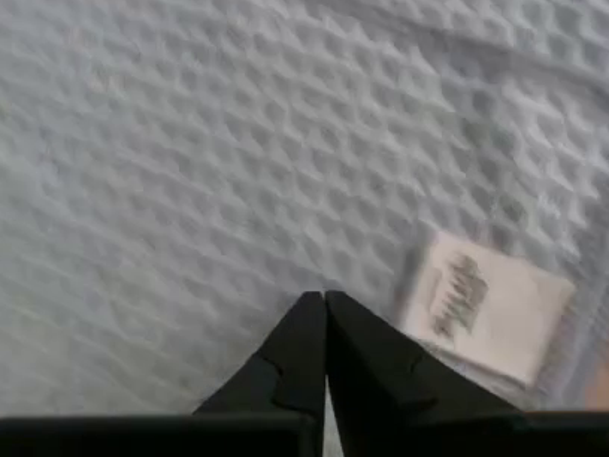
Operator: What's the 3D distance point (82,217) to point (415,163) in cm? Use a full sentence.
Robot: The distance of point (82,217) from point (415,163) is about 8.8 centimetres.
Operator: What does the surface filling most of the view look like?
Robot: It is a grey, textured surface covered in a repeating pattern of small bumps or dimples.
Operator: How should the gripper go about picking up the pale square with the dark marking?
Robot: Pinch it gently by an edge, taking care not to snag the material around it, as it may be attached.
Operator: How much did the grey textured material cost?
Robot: Can't tell from the photo.
